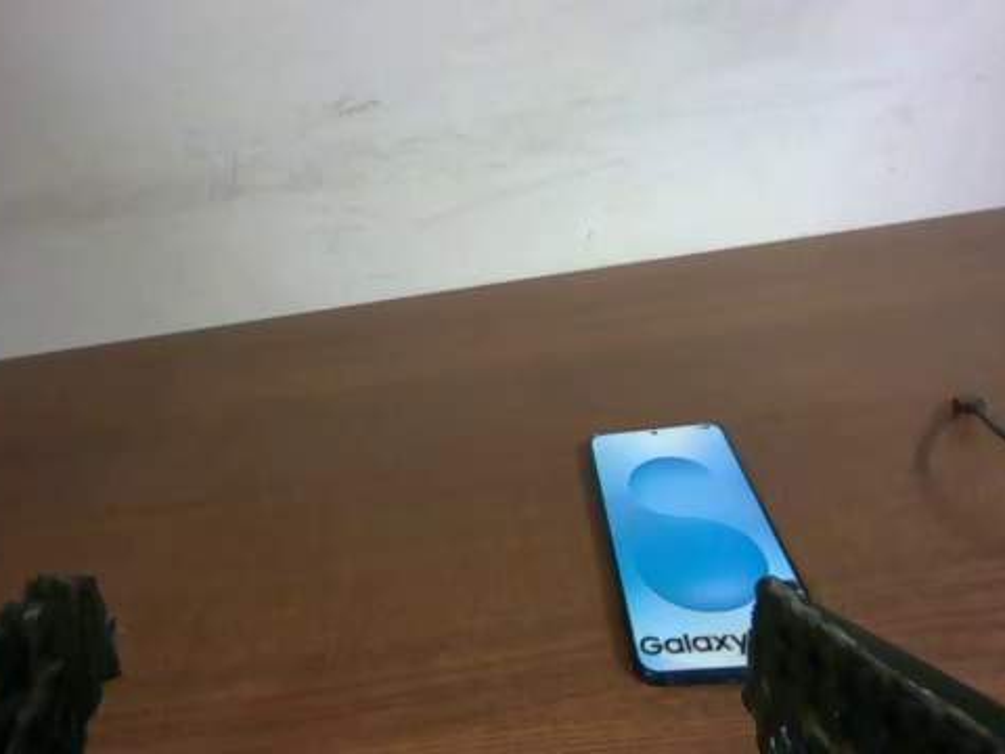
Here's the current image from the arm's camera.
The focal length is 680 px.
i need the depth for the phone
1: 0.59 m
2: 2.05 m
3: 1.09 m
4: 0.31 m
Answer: 4
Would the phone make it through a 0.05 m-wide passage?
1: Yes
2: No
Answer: 2
